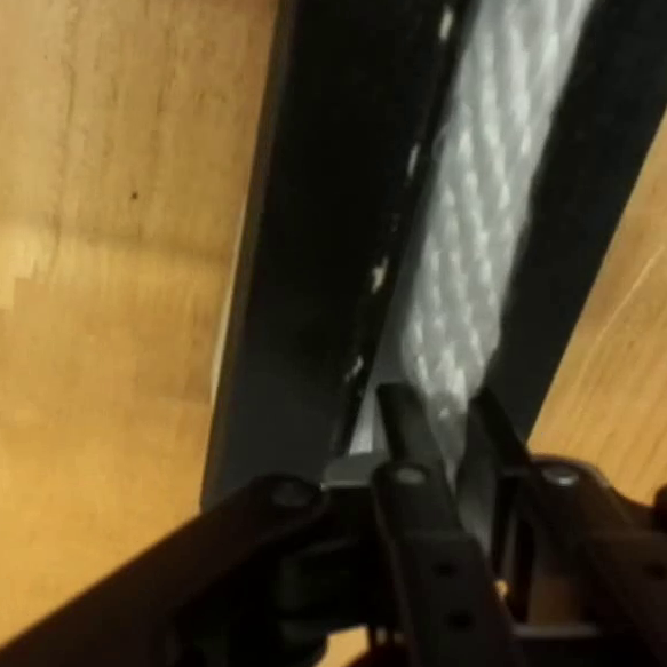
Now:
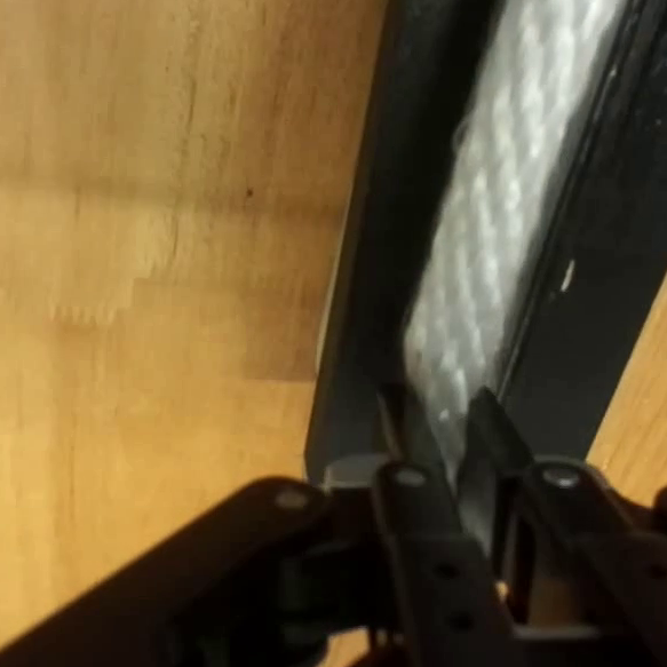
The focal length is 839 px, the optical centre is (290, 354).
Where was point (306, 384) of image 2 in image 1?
[201, 406]
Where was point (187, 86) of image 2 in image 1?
[65, 76]
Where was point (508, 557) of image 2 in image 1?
on the gripper
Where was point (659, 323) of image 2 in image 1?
[587, 379]
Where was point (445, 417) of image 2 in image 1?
on the gripper
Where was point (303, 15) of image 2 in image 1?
[188, 9]
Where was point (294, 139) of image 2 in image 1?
[181, 141]
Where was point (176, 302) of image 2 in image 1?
[60, 306]
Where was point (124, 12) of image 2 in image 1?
out of view
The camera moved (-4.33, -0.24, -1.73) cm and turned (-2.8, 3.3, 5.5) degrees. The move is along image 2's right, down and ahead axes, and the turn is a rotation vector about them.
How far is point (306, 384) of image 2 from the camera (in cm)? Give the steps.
Match in image 1: (201, 406)
Lens distortion: small
With the camera's turn undone = (201, 406) rotated by (2.8, -3.3, -5.5) degrees = (156, 376)
Parallax in x = 156 − 306 = -150 px
Pixels from centre = 156 − 290 = -134 px
Depth = (focal length × move right − pixels from centre × move ahead) / parallax = (839 × (-4.33) − (-134) × (-1.73)) / (-150) = (-3632.87 − 231.82) / (-150) = -3864.69 / (-150) = 25.8 cm
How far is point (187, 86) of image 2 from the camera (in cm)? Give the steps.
Match in image 1: (65, 76)
Lens distortion: small
With the camera's turn undone = (65, 76) rotated by (2.8, -3.3, -5.5) degrees = (-21, 50)
Parallax in x = -21 − 187 = -208 px
Pixels from centre = -21 − 290 = -311 px
Depth = (focal length × move right − pixels from centre × move ahead) / parallax = (839 × (-4.33) − (-311) × (-1.73)) / (-208) = (-3632.87 − 538.03) / (-208) = -4170.9 / (-208) = 20.1 cm
